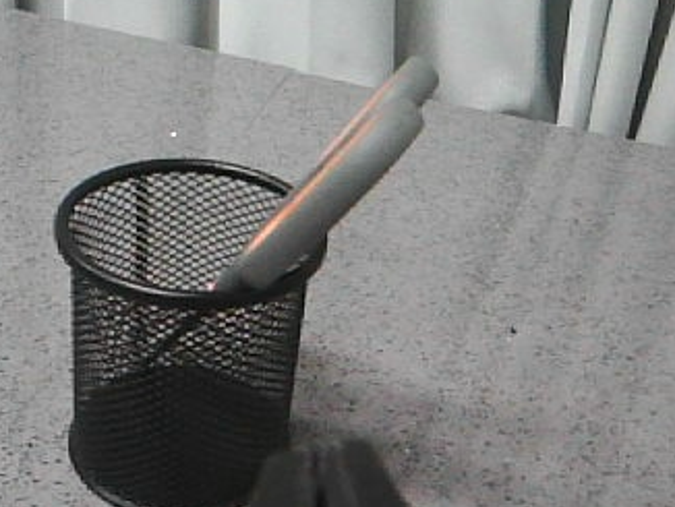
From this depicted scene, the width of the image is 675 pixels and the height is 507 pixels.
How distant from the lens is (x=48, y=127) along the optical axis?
59.2 cm

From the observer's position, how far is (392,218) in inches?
21.73

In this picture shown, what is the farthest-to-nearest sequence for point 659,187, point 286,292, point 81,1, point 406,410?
point 81,1 → point 659,187 → point 406,410 → point 286,292

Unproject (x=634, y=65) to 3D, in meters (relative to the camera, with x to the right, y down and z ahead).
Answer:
(0.201, -0.127, 0.689)

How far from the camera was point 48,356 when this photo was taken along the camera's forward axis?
0.42m

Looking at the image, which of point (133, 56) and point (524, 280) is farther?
point (133, 56)

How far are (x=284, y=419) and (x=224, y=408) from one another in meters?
0.04

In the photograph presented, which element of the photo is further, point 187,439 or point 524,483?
point 524,483

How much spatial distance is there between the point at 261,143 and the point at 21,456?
28.5 centimetres

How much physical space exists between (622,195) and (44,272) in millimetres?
336

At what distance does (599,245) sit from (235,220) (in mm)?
252

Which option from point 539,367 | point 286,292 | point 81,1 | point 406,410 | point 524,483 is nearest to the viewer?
point 286,292

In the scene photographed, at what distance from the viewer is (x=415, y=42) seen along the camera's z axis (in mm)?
724

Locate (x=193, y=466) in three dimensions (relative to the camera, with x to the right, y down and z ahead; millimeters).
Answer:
(-49, 72, 345)

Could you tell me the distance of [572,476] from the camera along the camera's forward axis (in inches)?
15.52

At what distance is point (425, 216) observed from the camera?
21.99 inches

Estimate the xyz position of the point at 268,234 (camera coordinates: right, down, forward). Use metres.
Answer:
(-0.020, -0.005, 0.293)

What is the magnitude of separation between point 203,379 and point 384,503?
9.06 inches

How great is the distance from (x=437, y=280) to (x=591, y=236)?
0.357ft

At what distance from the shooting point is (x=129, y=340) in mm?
313

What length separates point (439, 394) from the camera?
427 millimetres

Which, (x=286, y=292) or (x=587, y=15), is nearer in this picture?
(x=286, y=292)

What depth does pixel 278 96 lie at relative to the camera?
0.67 m
